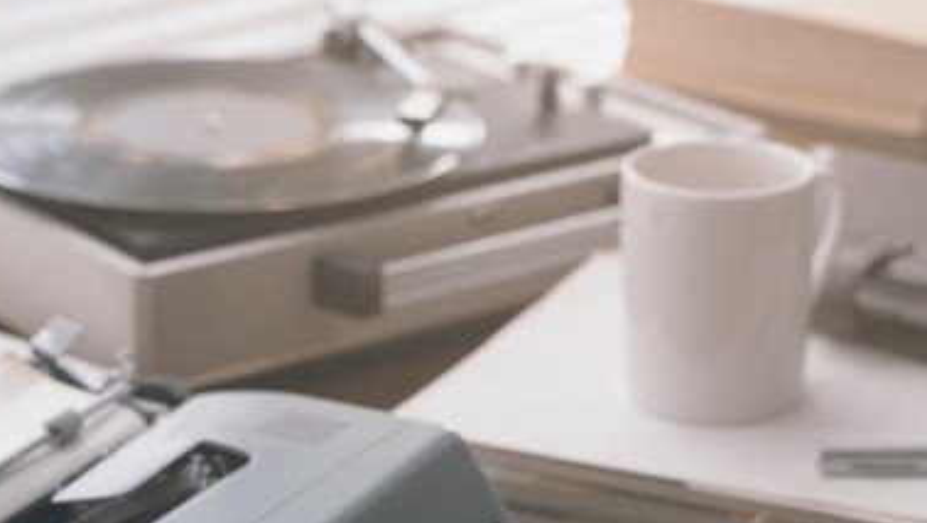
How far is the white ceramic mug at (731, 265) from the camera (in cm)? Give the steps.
Endpoints: (731, 139), (731, 424)
Actual size ~ 12.5 cm
Size in the image = 424 - 139 = 285 px
Focal length ~ 3510 px
Depth = focal length * actual size / size in the image = 3510 * 12.5 / 285 = 153.9 cm
